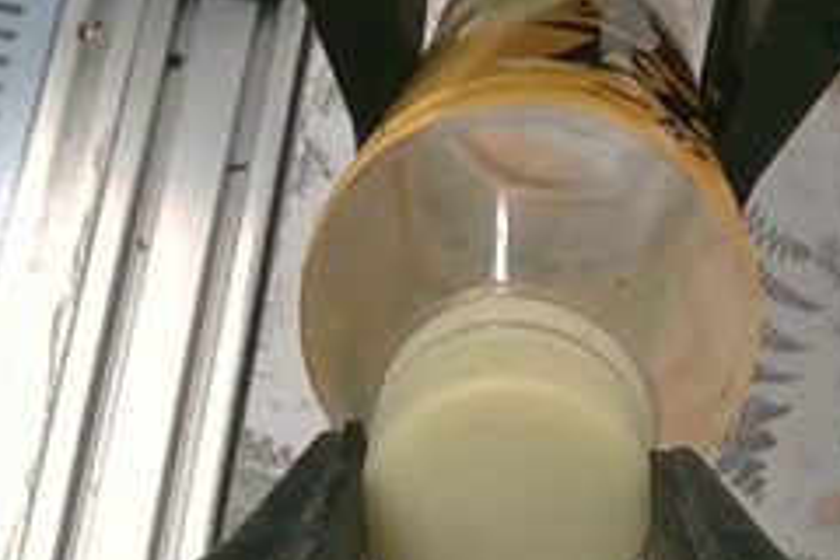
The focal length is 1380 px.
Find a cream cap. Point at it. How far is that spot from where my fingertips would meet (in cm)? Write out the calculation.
Where the fingertips would meet: pixel (515, 473), depth ≈ 14.9 cm
Cream cap: pixel (505, 467), depth ≈ 13.5 cm
Forward = object depth - fingertip depth = 13.5 - 14.9 = -1.4 cm
Right of the fingertips ≈ -0.1 cm
Down from the fingertips ≈ -0.2 cm
Straight-line distance = sqrt(forward^2 + right^2 + down^2) = sqrt((-1.4)^2 + (-0.1)^2 + (-0.2)^2) = 1.4 cm
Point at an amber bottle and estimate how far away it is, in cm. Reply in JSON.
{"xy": [544, 215], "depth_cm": 16.8}
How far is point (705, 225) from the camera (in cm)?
17.1
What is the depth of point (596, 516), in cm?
13.8
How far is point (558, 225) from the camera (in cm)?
16.8
